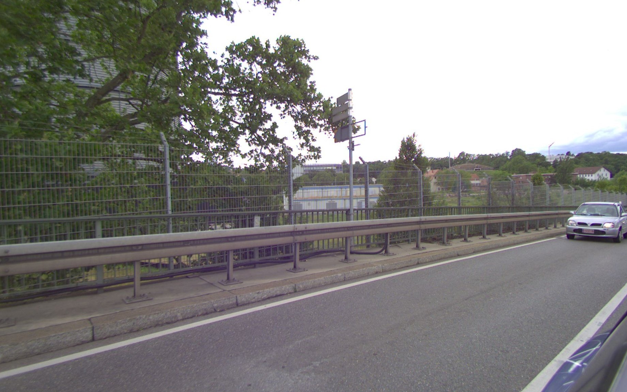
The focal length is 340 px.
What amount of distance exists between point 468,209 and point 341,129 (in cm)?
653

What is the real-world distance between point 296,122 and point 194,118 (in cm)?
511

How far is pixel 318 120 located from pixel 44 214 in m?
7.13

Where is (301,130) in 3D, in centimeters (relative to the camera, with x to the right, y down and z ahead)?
(-36, -187, 998)

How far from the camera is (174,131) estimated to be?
23.7 ft

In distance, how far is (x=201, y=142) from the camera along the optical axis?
7147mm

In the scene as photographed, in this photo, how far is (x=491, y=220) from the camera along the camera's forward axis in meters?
11.2

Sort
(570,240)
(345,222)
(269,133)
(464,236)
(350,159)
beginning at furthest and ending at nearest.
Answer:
(570,240), (464,236), (269,133), (350,159), (345,222)

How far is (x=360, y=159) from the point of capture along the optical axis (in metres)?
8.53

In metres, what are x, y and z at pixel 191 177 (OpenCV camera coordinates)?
(-2.50, -0.37, 6.85)

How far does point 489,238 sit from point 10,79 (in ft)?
40.3

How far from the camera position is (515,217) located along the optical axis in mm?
12564

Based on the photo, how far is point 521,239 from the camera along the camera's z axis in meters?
11.5

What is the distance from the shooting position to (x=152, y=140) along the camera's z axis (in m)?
7.40

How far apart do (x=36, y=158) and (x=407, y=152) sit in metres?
12.4

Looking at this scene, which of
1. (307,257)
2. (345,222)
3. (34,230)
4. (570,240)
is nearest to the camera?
(34,230)

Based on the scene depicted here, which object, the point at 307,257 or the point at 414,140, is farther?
the point at 307,257

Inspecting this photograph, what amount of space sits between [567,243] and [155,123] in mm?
12725

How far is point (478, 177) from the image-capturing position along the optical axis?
42.4 feet

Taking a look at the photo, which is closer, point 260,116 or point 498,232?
point 260,116

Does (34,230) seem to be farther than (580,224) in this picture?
No

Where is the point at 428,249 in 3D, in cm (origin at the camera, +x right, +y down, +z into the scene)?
(282, 126, 840)

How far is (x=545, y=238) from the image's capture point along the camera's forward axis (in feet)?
41.4
